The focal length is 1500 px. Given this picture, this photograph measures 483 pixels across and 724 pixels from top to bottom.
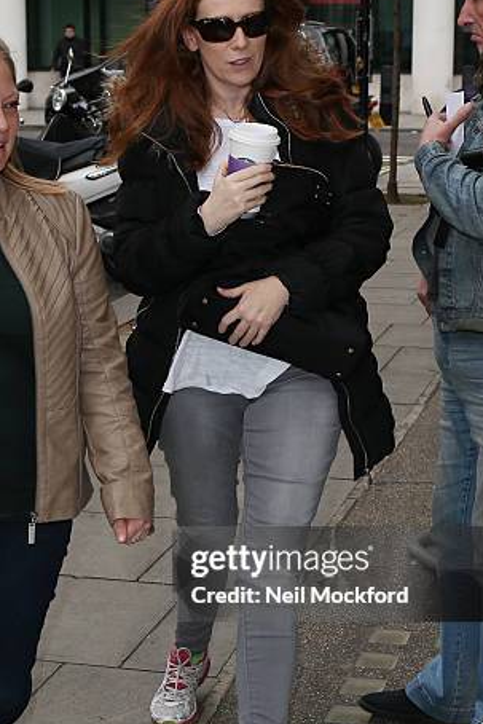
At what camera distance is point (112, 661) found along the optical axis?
4700 millimetres

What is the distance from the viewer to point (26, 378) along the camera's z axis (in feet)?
10.7

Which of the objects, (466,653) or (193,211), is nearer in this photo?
(193,211)

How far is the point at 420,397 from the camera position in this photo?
26.8ft

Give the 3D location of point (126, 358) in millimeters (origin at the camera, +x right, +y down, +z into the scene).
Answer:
(-281, -10, 3679)

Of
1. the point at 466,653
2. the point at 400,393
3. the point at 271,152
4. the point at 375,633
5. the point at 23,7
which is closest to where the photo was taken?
the point at 271,152

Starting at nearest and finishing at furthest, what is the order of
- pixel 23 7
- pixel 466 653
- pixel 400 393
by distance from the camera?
1. pixel 466 653
2. pixel 400 393
3. pixel 23 7

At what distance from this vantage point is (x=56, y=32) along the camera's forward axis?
39.4 m

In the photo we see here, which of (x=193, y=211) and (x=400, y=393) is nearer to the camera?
(x=193, y=211)

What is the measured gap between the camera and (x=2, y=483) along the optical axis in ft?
10.7

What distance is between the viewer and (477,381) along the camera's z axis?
12.3ft

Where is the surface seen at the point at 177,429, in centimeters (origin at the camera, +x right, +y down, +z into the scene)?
(-16, 17, 367)

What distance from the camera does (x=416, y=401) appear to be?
8.09m

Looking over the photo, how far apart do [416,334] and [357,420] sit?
6274 mm

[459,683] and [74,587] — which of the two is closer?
[459,683]

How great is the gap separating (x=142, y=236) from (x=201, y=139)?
10.6 inches

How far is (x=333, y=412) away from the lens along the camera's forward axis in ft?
11.9

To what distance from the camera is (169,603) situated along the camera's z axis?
5168 millimetres

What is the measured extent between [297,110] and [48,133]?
33.0 ft

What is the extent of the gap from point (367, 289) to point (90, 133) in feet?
11.1

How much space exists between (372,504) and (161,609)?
144cm

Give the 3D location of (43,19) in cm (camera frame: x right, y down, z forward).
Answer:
(-515, -890, 3946)

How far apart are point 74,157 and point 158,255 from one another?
855 centimetres
